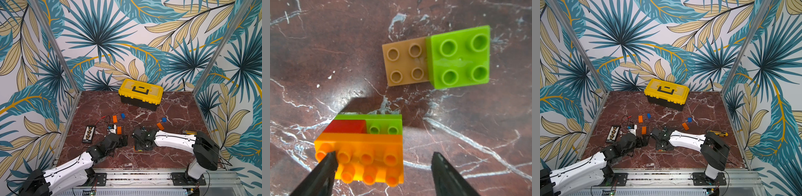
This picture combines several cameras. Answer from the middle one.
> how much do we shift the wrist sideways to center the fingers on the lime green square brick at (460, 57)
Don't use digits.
right by five centimetres
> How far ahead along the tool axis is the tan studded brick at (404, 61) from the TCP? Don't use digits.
four centimetres
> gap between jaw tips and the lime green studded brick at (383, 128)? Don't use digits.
three centimetres
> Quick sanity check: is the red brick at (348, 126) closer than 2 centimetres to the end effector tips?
no
